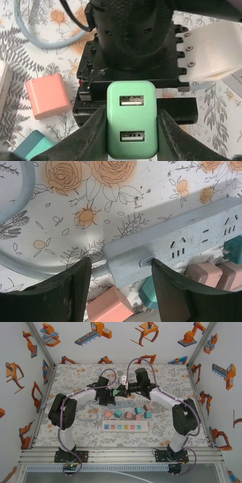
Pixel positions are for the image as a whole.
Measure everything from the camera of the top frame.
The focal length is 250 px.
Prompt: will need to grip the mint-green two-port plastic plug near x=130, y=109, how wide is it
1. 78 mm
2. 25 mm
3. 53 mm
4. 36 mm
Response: 2

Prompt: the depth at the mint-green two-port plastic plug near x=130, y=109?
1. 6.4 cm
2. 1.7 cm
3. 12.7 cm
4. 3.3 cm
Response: 3

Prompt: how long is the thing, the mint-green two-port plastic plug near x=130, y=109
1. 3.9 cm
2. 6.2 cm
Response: 1

